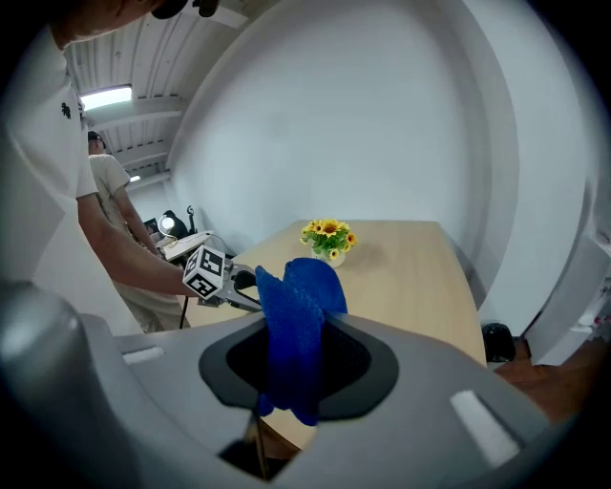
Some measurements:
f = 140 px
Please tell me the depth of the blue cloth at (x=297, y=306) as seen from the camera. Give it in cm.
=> 9.0 centimetres
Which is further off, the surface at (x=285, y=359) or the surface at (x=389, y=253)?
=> The surface at (x=389, y=253)
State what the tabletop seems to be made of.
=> It seems to be made of light-coloured wood or a wood-look laminate.
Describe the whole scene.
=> A gripper in the foreground holds a piece of blue fabric in front of a light wooden table, where a pot of yellow sunflowers stands against a plain white wall. On the left, a person in a white shirt is beside another gripper device with a black-and-white marker cube, and a second person stands further back. A bright ceiling light and a lit lamp are visible in the background.
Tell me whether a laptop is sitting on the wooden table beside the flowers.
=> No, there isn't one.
